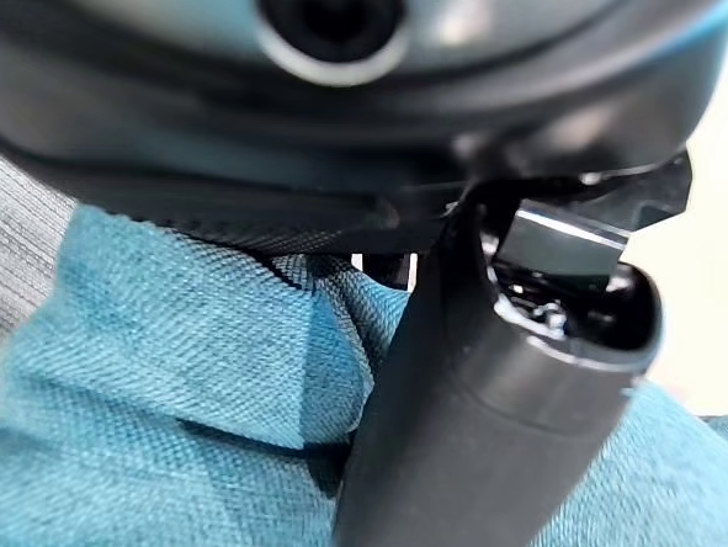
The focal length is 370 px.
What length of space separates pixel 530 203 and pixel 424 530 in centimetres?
6.5

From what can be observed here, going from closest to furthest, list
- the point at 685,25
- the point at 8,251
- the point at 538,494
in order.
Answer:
the point at 685,25 < the point at 538,494 < the point at 8,251

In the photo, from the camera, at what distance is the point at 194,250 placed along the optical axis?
0.07 m

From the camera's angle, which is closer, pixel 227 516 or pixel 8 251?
pixel 227 516

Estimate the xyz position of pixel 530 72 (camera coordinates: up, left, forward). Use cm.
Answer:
(2.5, -2.1, 4.8)

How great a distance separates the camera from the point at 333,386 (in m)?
0.08

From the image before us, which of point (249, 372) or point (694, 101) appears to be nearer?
point (694, 101)

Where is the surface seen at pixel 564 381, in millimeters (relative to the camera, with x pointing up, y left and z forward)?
(-16, -29, 53)

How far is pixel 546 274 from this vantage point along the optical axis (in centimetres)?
6.2

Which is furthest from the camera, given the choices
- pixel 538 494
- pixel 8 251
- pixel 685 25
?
pixel 8 251

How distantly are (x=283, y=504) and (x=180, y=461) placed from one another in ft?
0.07

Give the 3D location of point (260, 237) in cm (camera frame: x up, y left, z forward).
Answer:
(0.7, 1.9, 7.1)

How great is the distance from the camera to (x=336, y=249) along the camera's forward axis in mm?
74

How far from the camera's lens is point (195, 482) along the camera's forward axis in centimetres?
7.1

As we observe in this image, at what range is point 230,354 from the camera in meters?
0.07

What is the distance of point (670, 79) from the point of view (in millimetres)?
48

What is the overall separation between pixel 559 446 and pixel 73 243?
0.305ft

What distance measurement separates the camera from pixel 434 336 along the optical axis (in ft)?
0.21

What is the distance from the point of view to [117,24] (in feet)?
0.13

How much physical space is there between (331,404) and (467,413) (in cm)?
2.8

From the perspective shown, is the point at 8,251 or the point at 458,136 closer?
the point at 458,136

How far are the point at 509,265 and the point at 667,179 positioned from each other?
0.03 metres
